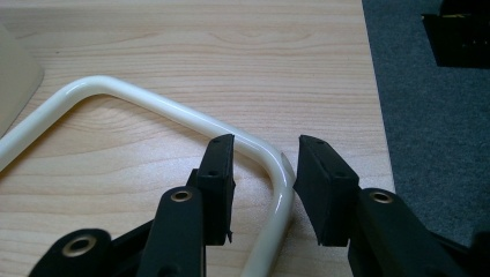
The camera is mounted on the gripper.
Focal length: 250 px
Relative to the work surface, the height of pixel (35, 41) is 0 mm.
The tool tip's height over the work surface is 24 mm.
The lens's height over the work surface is 124 mm.
